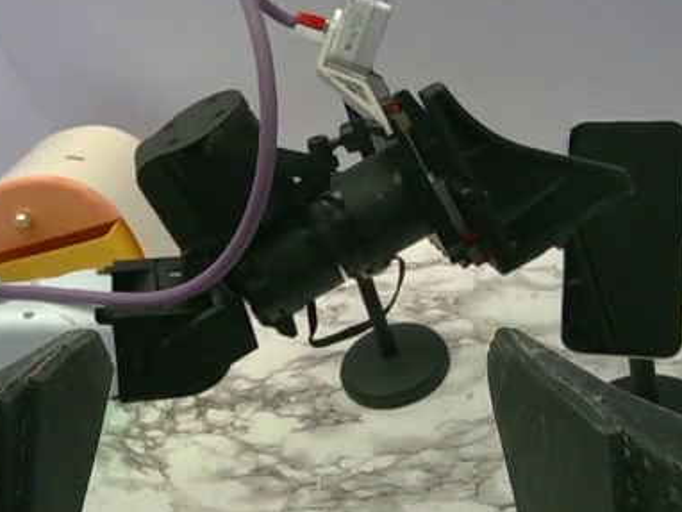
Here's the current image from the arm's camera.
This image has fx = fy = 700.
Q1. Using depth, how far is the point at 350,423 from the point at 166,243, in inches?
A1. Straight line: 15 inches.

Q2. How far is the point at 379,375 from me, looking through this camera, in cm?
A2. It's about 69 centimetres away.

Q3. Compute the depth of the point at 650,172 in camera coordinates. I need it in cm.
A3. Maybe 43 centimetres.

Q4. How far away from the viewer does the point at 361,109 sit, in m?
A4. It's roughly 0.38 metres from the lens.

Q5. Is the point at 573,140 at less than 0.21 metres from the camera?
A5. no

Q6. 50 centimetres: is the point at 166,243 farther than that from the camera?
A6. yes

